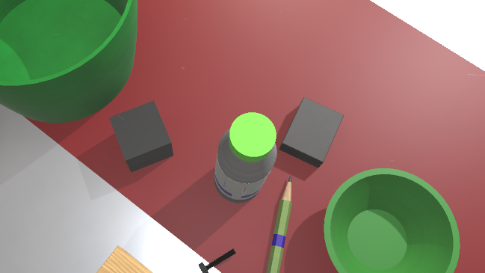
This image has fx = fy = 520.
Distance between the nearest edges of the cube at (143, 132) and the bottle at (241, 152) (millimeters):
39
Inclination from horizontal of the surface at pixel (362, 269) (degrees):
52
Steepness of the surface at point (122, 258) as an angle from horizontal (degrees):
0
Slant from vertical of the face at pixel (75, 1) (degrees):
90
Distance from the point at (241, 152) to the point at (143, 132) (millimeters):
121
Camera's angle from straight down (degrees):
18
